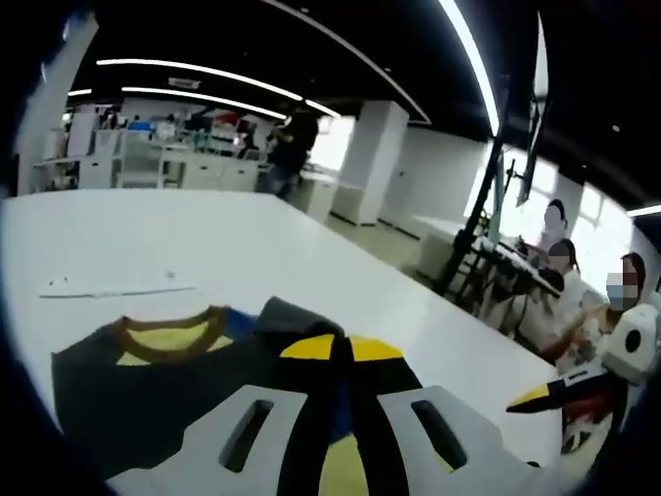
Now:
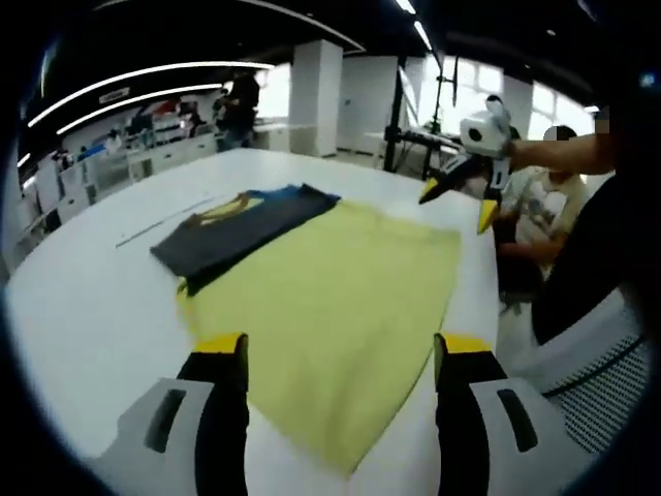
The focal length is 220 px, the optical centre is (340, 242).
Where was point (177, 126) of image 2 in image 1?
[231, 140]
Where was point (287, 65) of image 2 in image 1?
[352, 119]
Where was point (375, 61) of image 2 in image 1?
[437, 137]
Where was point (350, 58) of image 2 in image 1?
[414, 128]
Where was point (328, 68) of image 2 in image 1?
[391, 133]
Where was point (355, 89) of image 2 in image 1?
[412, 162]
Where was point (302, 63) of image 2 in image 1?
[367, 120]
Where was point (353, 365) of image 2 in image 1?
out of view
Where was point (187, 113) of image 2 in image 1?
[244, 131]
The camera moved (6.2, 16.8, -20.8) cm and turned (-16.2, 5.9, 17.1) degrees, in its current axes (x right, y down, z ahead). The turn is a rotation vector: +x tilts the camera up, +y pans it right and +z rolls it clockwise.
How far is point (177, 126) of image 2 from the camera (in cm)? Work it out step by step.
Same point in image 1: (231, 140)
Lens distortion: too large to triangulate
Estimated depth ≈ 367.0 cm
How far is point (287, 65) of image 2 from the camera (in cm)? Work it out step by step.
Same point in image 1: (352, 119)
Lens distortion: too large to triangulate
Estimated depth ≈ 390.5 cm
